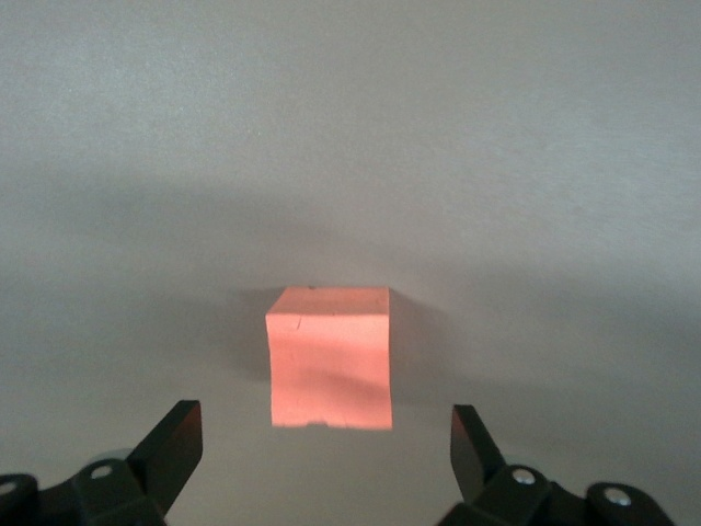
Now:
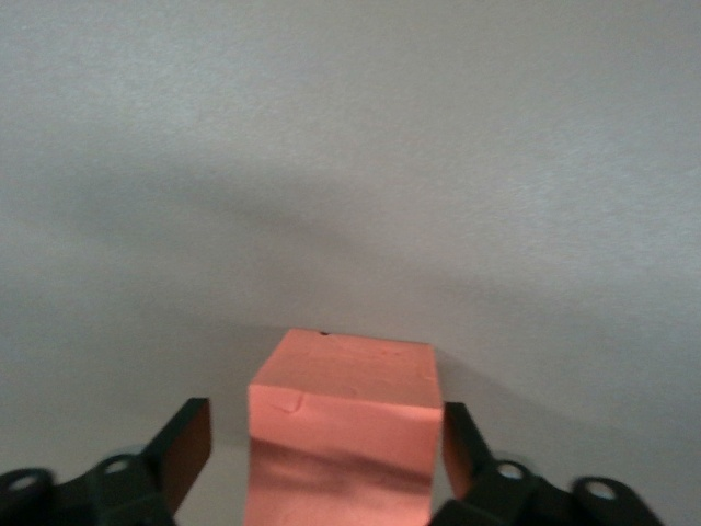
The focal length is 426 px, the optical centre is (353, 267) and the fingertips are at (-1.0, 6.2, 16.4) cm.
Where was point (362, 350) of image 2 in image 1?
[338, 294]
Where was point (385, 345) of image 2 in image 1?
[354, 290]
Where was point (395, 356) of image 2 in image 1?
[362, 295]
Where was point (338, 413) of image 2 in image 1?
[325, 325]
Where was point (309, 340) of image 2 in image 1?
[301, 291]
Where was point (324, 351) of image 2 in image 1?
[312, 296]
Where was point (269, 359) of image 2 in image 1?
[276, 303]
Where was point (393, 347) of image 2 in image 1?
[360, 291]
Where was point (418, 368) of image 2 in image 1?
[377, 299]
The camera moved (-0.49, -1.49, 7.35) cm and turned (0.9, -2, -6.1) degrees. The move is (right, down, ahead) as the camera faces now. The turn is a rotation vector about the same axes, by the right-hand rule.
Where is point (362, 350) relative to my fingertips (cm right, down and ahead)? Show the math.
Match in image 1: (338, 294)
Lens distortion: small
Without the rotation = (338, 294) rotated by (-0.9, 2, 6.1) degrees = (350, 300)
Parallax in y = 300 - 350 = -50 px
Pixels from centre = 300 - 267 = 33 px
Depth = (focal length * move down - pixels from centre * move ahead) / parallax = (426 * (-1.49) - 33 * 7.35) / (-50) = (-634.74 - 242.55) / (-50) = -877.29 / (-50) = 17.5 cm
Right of the camera = (x - centre x) * depth / focal length = (362 - 353) * 17.5 / 426 = 0.4 cm
Down from the camera = (y - centre y) * depth / focal length = (350 - 267) * 17.5 / 426 = 3.4 cm
Offset = (right, down, depth) - fingertips = (0.4, 3.4, 17.5) - (-1.0, 6.2, 16.4) = (1.4, -2.8, 1.1) cm
Would the fingertips close on that exact spot? no
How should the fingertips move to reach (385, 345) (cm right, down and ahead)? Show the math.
Match in image 1: (354, 290)
Lens distortion: small
Without the rotation = (354, 290) rotated by (-0.9, 2, 6.1) degrees = (366, 297)
Parallax in y = 297 - 345 = -48 px
Pixels from centre = 297 - 267 = 30 px
Depth = (focal length * move down - pixels from centre * move ahead) / parallax = (426 * (-1.49) - 30 * 7.35) / (-48) = (-634.74 - 220.5) / (-48) = -855.24 / (-48) = 17.8 cm
Right of the camera = (x - centre x) * depth / focal length = (385 - 353) * 17.8 / 426 = 1.3 cm
Down from the camera = (y - centre y) * depth / focal length = (345 - 267) * 17.8 / 426 = 3.3 cm
Offset = (right, down, depth) - fingertips = (1.3, 3.3, 17.8) - (-1.0, 6.2, 16.4) = (2.3, -2.9, 1.4) cm
Would the fingertips close on that exact spot? no
